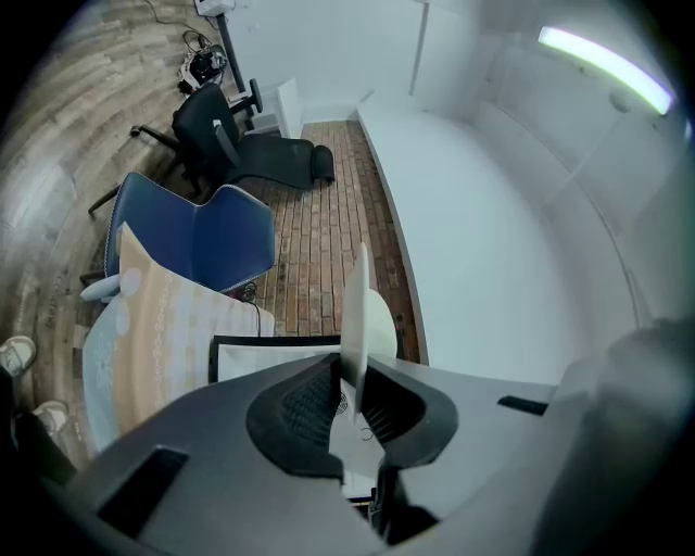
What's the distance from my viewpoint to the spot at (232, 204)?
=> 597 millimetres.
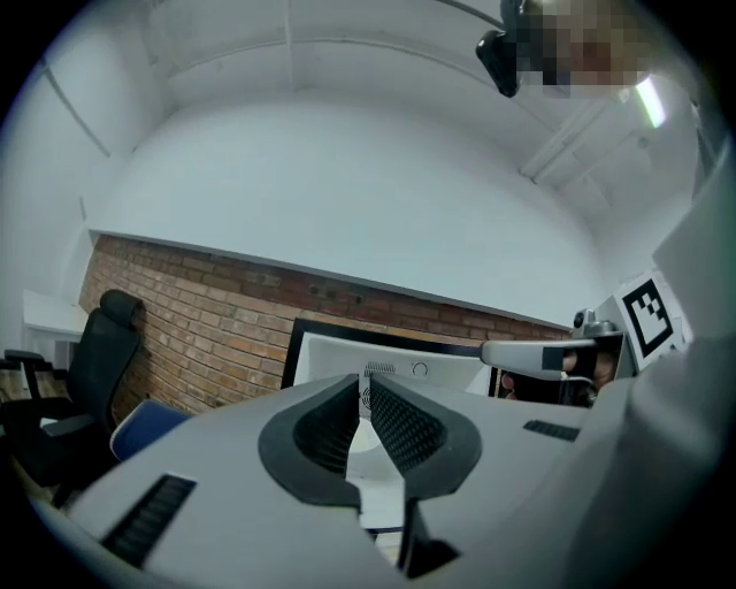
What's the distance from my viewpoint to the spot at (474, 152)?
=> 984 millimetres.
